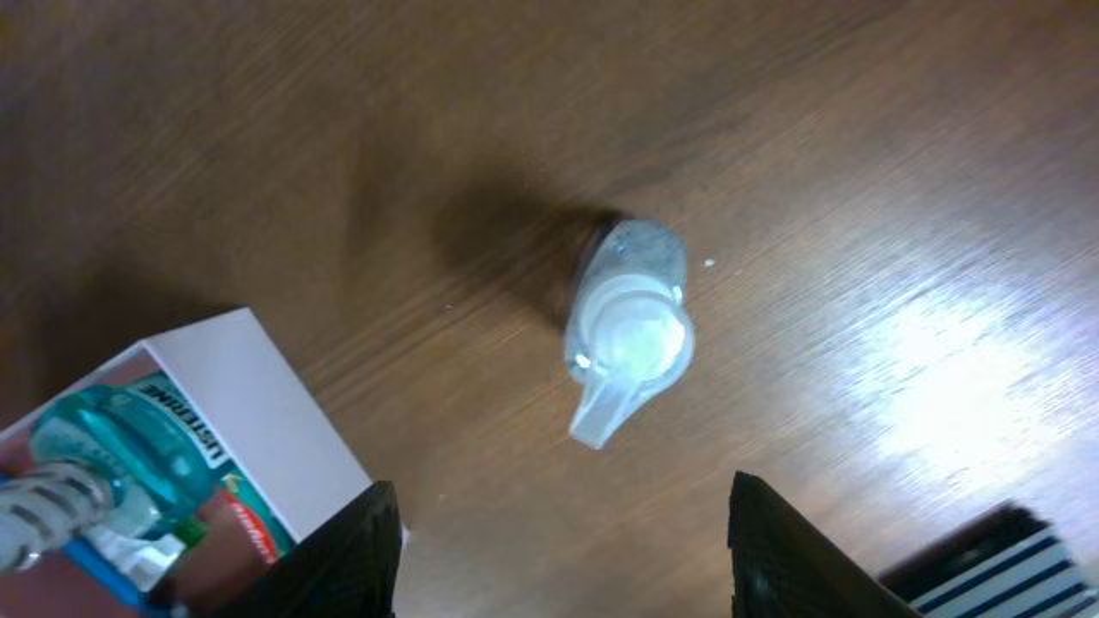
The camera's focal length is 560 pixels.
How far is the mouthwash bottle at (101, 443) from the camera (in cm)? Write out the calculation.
Physical span: about 6.6 cm
Edges: (90, 388), (121, 532)
Apparent span = sqrt((121 - 90)^2 + (532 - 388)^2) = 147 px
Distance from the camera = focal length * physical span / apparent span = 560 * 6.6 / 147 = 25.1 cm
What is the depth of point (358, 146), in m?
0.343
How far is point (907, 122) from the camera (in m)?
0.328
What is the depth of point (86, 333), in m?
0.370
